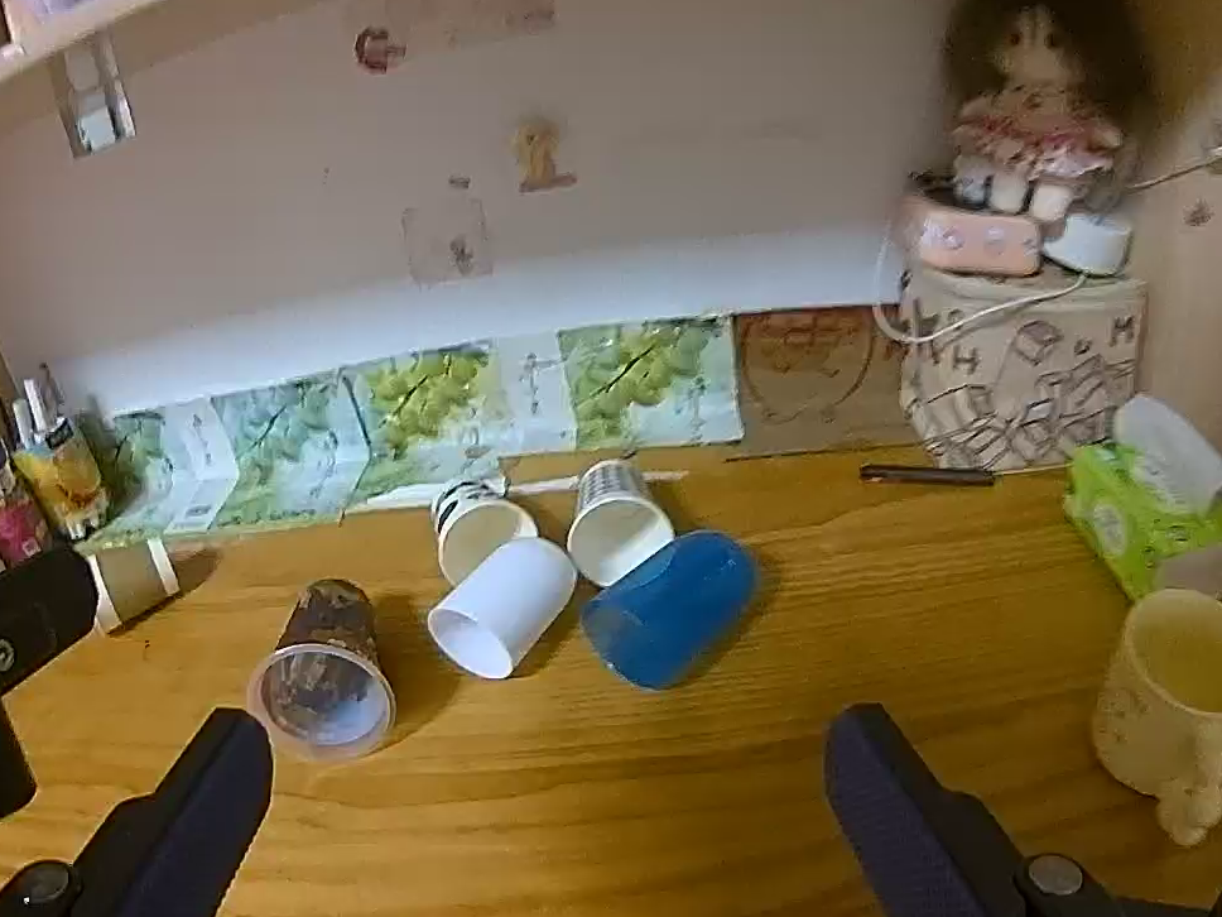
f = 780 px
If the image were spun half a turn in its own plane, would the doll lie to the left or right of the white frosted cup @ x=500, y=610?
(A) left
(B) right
A
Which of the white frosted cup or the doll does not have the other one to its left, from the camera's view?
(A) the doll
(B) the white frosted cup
B
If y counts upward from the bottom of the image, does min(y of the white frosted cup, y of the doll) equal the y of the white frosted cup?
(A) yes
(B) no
A
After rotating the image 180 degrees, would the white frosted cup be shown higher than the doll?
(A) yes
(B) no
A
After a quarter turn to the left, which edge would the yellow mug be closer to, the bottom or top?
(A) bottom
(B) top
B
